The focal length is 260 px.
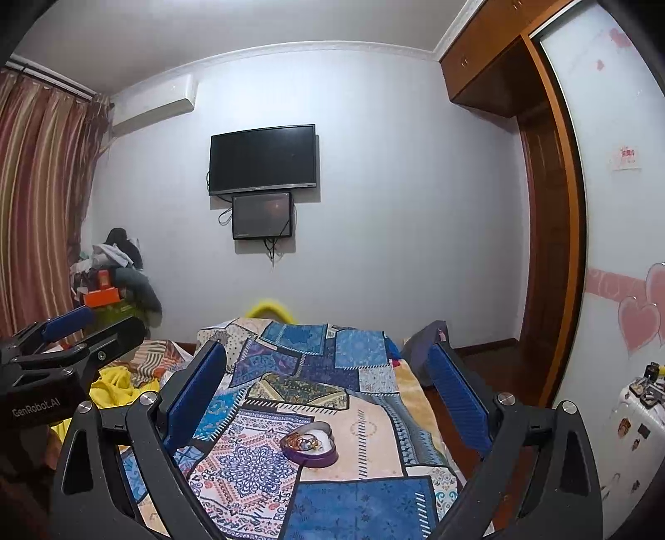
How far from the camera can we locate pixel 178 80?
131.8 cm

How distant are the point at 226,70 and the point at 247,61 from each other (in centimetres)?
18.3

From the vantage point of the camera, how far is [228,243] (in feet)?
5.443

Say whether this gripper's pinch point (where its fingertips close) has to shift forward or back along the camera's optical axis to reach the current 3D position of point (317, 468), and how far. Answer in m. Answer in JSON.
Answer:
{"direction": "forward", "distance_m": 0.212}

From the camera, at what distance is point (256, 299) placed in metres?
1.718

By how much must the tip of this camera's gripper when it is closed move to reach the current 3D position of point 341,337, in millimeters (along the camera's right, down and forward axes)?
(71, 213, 881)

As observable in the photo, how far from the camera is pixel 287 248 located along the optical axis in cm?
166.8

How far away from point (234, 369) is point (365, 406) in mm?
443

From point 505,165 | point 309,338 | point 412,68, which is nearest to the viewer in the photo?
point 309,338

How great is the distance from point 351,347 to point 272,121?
1.532 m

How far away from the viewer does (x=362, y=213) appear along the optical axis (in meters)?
1.637

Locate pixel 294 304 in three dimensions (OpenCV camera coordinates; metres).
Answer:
(-0.196, 0.199, 1.728)

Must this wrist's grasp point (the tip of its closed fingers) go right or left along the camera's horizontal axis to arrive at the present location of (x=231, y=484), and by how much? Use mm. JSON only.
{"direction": "left", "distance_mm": 147}

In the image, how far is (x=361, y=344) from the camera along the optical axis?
3.140 feet

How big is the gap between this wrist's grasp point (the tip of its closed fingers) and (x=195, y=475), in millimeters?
376

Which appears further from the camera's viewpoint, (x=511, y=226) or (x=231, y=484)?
(x=511, y=226)

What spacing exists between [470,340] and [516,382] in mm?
567

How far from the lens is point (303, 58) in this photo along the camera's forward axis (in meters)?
1.444

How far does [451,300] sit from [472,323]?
0.301m

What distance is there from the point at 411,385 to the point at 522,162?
2064 mm

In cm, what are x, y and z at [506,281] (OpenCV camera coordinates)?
(149.6, 5.4, 172.6)

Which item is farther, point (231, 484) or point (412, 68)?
point (412, 68)

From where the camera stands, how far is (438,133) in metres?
1.546

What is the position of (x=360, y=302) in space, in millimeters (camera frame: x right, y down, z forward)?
(249, 188, 1730)

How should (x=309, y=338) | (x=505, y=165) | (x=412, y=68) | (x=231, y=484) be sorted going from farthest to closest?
(x=505, y=165) → (x=412, y=68) → (x=309, y=338) → (x=231, y=484)

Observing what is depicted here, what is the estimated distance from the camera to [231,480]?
29.3cm

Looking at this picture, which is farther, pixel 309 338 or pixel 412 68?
pixel 412 68
